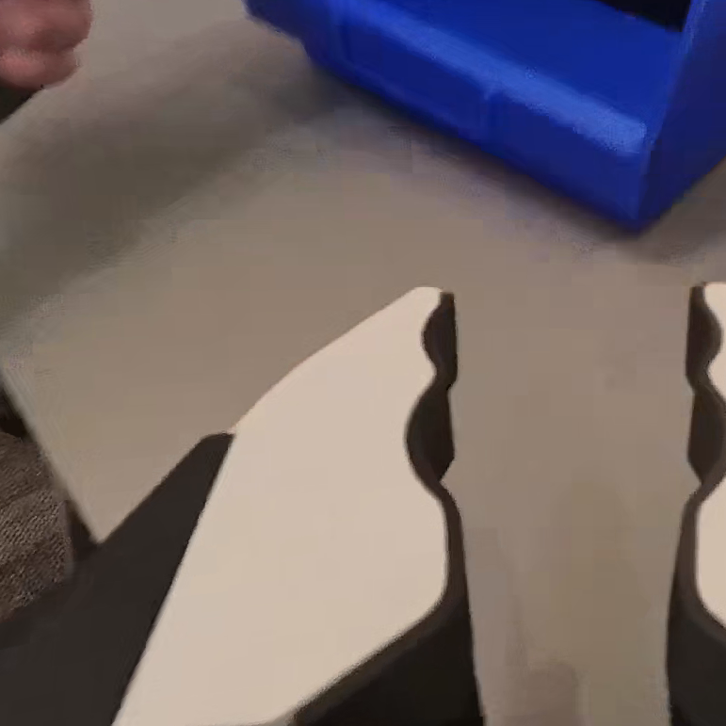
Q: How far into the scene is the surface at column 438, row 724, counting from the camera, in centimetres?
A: 7.7cm
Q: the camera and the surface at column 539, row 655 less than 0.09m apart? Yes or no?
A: no
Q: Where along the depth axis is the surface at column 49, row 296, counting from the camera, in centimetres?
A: 29.6cm
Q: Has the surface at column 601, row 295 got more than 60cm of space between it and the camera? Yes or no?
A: no
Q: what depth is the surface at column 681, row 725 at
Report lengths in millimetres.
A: 163mm
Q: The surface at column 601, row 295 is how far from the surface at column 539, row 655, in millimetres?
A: 125mm
